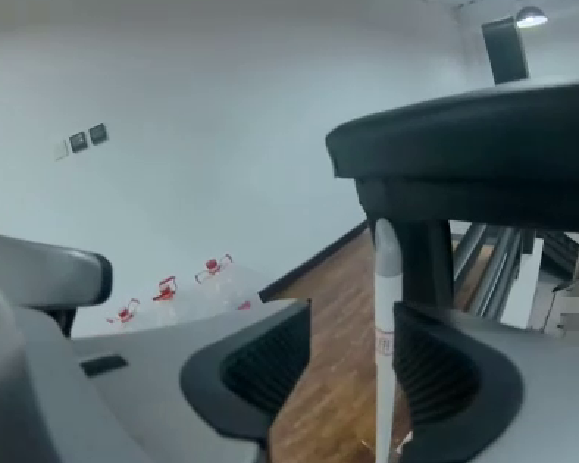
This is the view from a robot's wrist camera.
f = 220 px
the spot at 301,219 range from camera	1.76 metres
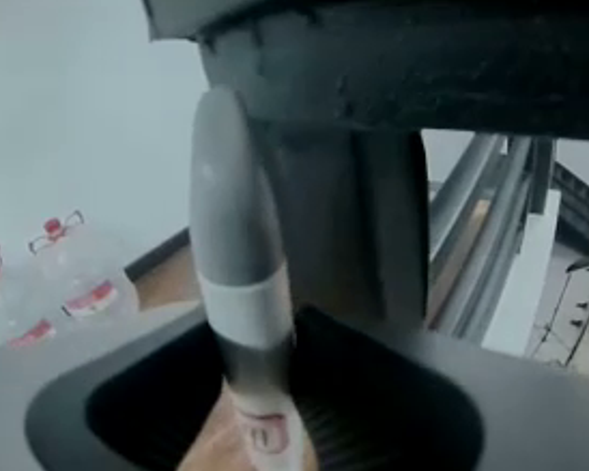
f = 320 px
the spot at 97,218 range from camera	1.34 metres
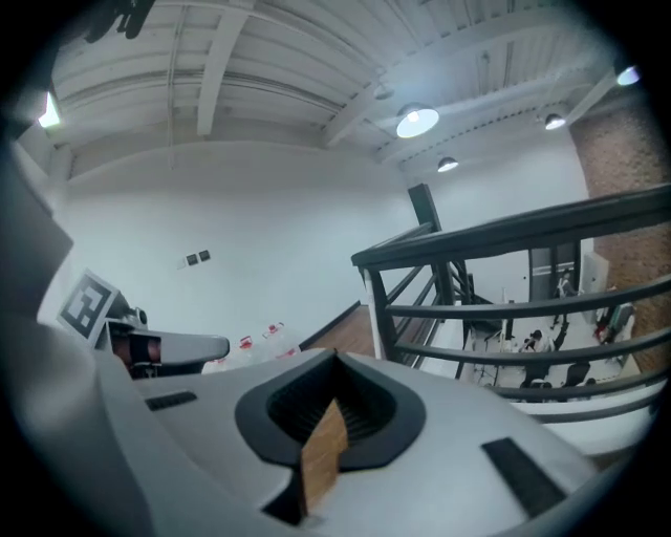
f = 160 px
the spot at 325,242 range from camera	2.25 metres
